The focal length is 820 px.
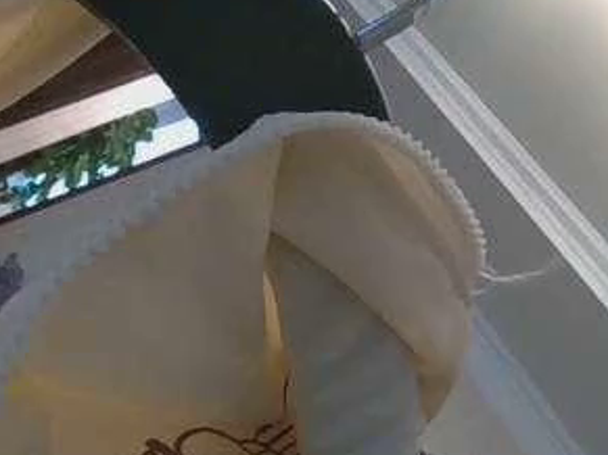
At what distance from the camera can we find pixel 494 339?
3995 millimetres

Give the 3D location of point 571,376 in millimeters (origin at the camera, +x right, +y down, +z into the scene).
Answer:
(1140, 638, 3426)

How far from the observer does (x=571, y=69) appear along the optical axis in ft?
9.339

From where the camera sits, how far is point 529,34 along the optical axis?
2.995m

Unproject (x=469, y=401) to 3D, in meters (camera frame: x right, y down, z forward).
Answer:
(0.775, 0.821, 3.780)

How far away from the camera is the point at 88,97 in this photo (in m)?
5.374

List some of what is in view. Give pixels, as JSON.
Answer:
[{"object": "black clothes hanger", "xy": [228, 15]}]

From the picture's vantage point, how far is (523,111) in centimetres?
321.5

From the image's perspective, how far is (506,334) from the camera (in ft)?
12.636

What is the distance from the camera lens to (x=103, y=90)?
536.8 centimetres

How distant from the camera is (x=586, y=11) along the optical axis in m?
2.654
